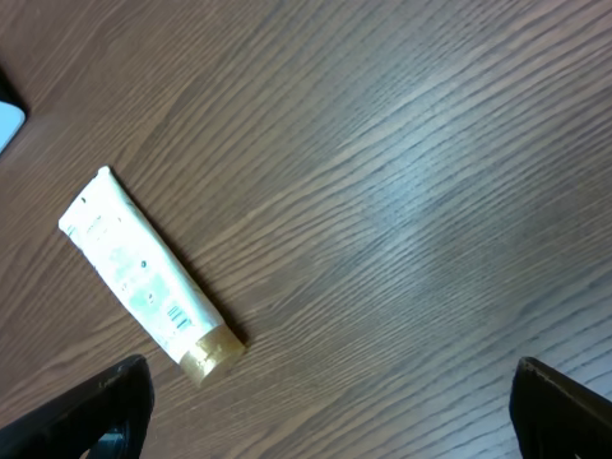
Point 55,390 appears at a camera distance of 0.458m.
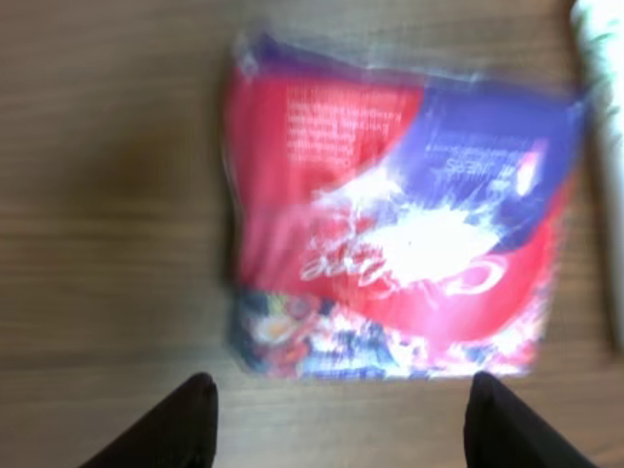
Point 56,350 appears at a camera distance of 0.211m.
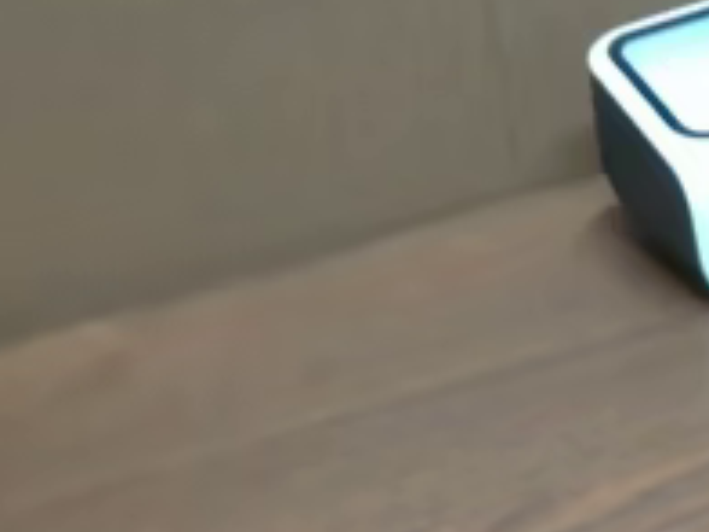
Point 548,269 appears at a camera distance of 0.564m.
